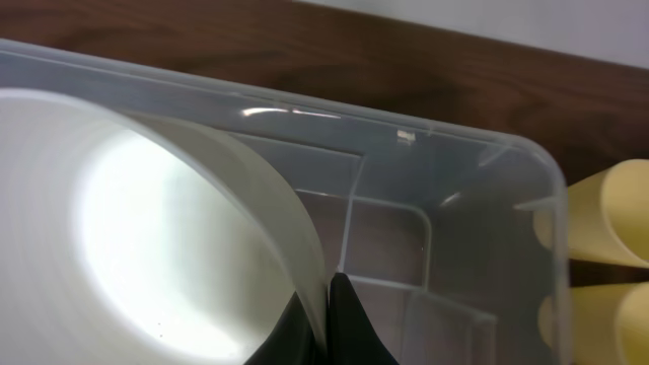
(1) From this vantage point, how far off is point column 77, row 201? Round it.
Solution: The camera is 0.10 m from point column 77, row 201.
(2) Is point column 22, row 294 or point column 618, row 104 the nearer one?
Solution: Going with point column 22, row 294.
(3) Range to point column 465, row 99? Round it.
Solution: Looks like 0.33 m.
